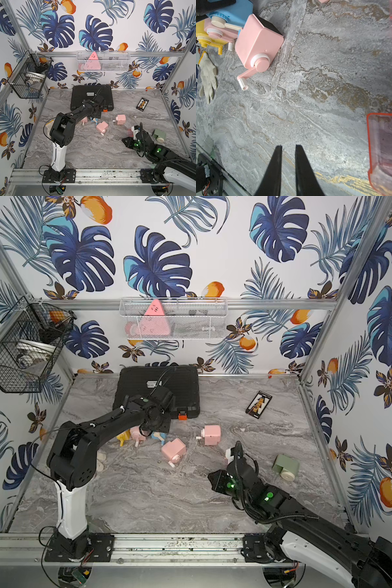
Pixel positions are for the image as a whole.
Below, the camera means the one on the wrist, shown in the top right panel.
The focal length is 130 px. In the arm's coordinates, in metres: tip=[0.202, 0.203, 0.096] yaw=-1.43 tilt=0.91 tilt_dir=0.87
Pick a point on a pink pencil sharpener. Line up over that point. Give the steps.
Pink pencil sharpener: pixel (259, 45)
Where the gripper would land: (335, 133)
Offset right in the image: about -0.106 m
Offset up in the image: about 0.126 m
Image right, in the arm's axes = (cos(yaw), sin(yaw)) = (cos(-1.43), sin(-1.43)) = (0.140, -0.990)
Image up, in the arm's axes = (-sin(yaw), cos(yaw)) = (0.990, 0.140)
Move = offset right * image right + offset up * image up = -0.106 * (0.140, -0.990) + 0.126 * (0.990, 0.140) = (0.110, 0.123) m
Target = tip + move = (0.202, 0.203) + (0.110, 0.123) = (0.312, 0.326) m
Distance to move = sqrt(0.110^2 + 0.123^2) = 0.165 m
Lined up before moving (within 0.02 m)? 0.165 >= 0.02, so no
